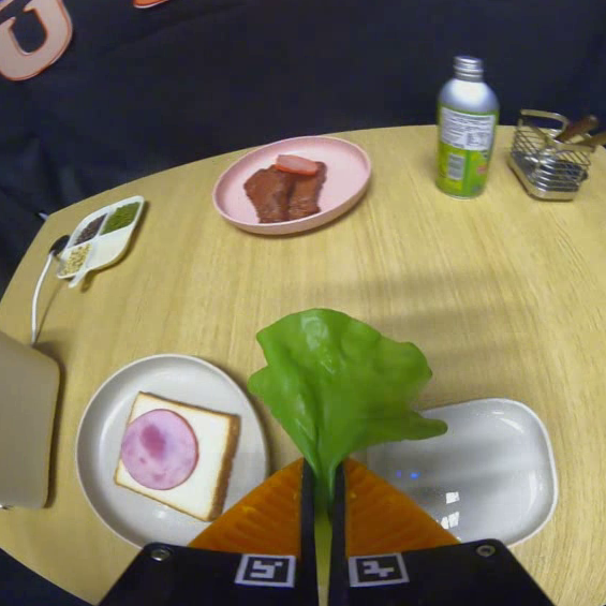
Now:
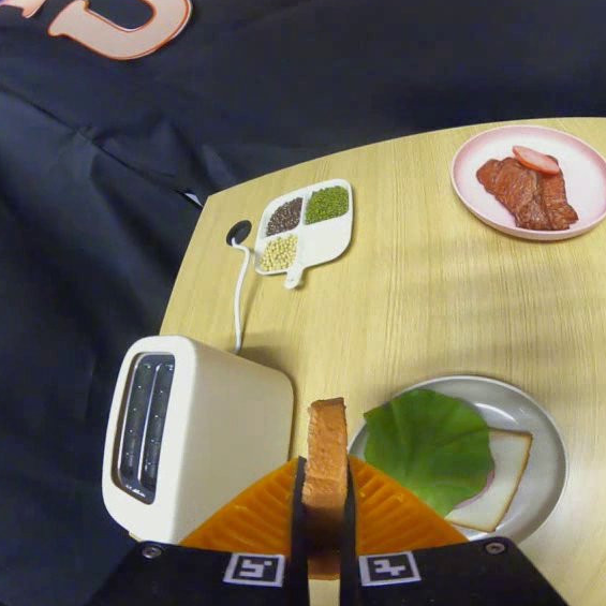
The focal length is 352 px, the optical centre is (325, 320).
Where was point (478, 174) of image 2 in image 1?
[246, 182]
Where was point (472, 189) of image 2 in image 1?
[234, 195]
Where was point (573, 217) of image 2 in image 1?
[314, 210]
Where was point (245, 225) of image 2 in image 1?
[66, 238]
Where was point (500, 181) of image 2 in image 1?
[256, 186]
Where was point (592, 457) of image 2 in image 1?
hidden
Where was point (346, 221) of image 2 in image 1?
[128, 230]
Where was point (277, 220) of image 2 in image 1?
[85, 232]
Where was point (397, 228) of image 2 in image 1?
[166, 235]
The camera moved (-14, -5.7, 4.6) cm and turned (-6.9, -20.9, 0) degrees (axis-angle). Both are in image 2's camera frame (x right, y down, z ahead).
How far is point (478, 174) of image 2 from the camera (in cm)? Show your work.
Match in image 1: (246, 182)
Lens distortion: too large to triangulate
Depth ≈ 37.3 cm
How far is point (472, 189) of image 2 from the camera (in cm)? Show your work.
Match in image 1: (234, 195)
Lens distortion: too large to triangulate
Depth ≈ 37.3 cm
